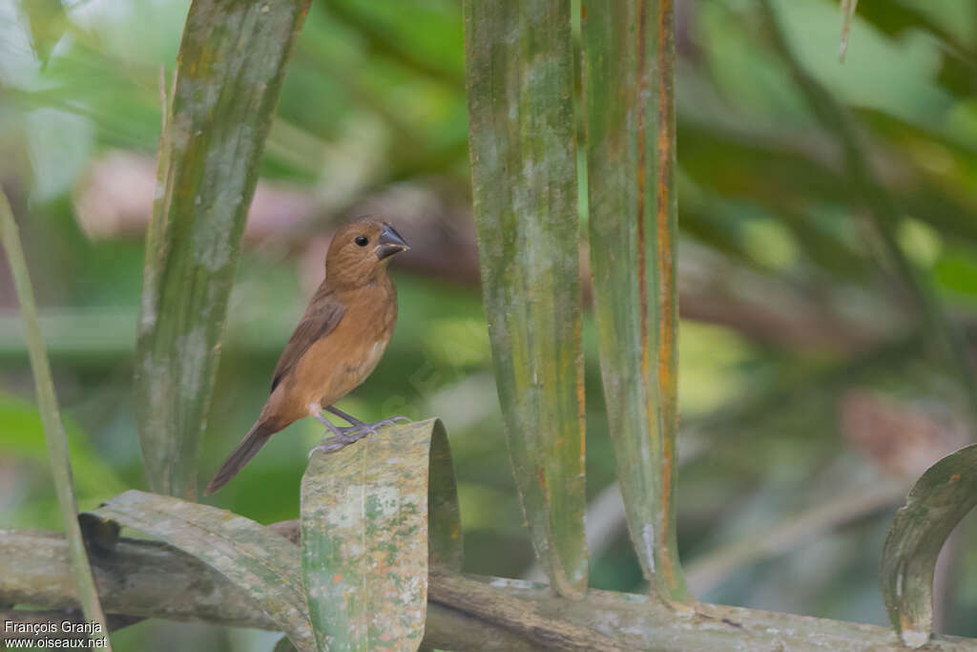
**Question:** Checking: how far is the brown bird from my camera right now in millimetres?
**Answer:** about 499mm

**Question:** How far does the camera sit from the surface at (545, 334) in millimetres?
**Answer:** about 437mm

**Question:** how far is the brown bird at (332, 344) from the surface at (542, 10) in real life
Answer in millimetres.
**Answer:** about 134mm

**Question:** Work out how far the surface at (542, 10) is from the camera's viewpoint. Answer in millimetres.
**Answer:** about 423mm

